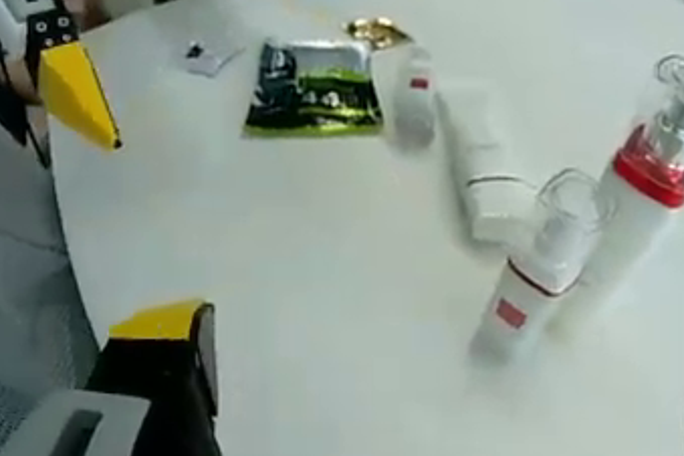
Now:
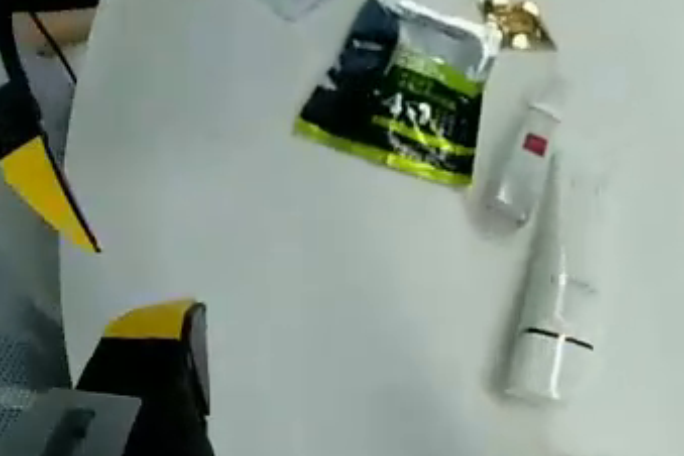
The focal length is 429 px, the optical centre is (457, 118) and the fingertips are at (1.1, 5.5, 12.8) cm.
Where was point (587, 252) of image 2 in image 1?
[488, 127]
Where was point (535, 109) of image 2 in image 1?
[411, 67]
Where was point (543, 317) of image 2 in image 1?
[473, 173]
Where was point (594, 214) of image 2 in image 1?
[484, 109]
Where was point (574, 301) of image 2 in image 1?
[491, 157]
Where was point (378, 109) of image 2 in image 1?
[301, 104]
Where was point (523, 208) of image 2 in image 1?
[426, 119]
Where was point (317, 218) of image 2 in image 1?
[282, 182]
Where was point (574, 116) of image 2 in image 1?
[442, 68]
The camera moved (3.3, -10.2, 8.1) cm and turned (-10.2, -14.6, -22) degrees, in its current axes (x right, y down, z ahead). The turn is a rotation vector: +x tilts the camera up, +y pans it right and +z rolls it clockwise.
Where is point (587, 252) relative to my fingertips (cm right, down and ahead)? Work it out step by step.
Same point in image 1: (488, 127)
Lens distortion: small
Without the rotation = (488, 127) rotated by (10.2, 14.6, 22) degrees = (610, 84)
Shift in y = 84 − 252 = -168 px
Pixels from centre = 84 − 118 = -34 px
Depth = (focal length × move down − pixels from centre × move ahead) / shift = (429 × (-10.2) − (-34) × 8.1) / (-168) = (-4375.8 − (-275.4)) / (-168) = -4100.4 / (-168) = 24.4 cm
Right of the camera ≈ 8.0 cm
Down from the camera ≈ 8.2 cm
From the fingertips = (right, down, depth) − fingertips = (8.0, 8.2, 24.4) − (1.1, 5.5, 12.8) = (6.9, 2.7, 11.6) cm
Is that point where the fingertips would close? no
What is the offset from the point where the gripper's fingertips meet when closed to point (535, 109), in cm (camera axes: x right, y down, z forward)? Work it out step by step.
Same point in image 1: (411, 67)
Lens distortion: small
Without the rotation = (411, 67) rotated by (10.2, 14.6, 22) degrees = (558, -6)
Shift in y = -6 − 109 = -115 px
Pixels from centre = -6 − 118 = -124 px
Depth = (focal length × move down − pixels from centre × move ahead) / shift = (429 × (-10.2) − (-124) × 8.1) / (-115) = (-4375.8 − (-1004.4)) / (-115) = -3371.4 / (-115) = 29.3 cm
Right of the camera = (x − centre x) × depth / focal length = (535 − 457) × 29.3 / 429 = 5.3 cm
Down from the camera = (y − centre y) × depth / focal length = (109 − 118) × 29.3 / 429 = -0.6 cm
From the fingertips = (right, down, depth) − fingertips = (5.3, -0.6, 29.3) − (1.1, 5.5, 12.8) = (4.2, -6.1, 16.5) cm
Is that point where the fingertips would close? no
